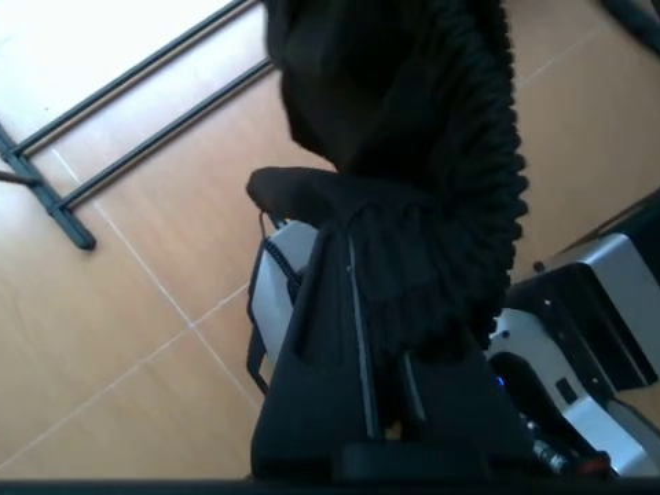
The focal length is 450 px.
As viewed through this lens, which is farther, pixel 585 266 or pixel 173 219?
pixel 173 219

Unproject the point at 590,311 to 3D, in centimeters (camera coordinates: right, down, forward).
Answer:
(24.9, 6.1, 42.6)

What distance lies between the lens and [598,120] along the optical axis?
4.348ft

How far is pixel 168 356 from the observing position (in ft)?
3.783

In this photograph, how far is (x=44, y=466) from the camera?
3.653 ft

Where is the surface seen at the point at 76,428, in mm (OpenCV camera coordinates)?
(-643, 459, 1123)

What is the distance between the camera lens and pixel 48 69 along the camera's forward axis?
1.076m

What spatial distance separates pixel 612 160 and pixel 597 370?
1132 millimetres

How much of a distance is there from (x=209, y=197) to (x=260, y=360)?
45.1 cm

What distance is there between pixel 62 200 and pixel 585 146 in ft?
4.711

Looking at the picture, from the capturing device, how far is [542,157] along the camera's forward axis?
4.265ft

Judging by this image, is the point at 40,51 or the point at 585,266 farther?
the point at 40,51

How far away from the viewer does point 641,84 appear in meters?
1.345

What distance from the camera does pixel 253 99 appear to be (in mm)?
1161

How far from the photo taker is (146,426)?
45.32 inches

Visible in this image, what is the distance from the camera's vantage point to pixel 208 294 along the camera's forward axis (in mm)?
1163

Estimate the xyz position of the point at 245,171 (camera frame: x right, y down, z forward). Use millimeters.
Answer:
(-221, -199, 1166)

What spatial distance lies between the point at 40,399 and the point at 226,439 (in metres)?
0.472

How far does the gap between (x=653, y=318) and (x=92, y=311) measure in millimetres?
1145

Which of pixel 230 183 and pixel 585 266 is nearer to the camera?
pixel 585 266

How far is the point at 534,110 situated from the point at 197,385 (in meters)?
1.212
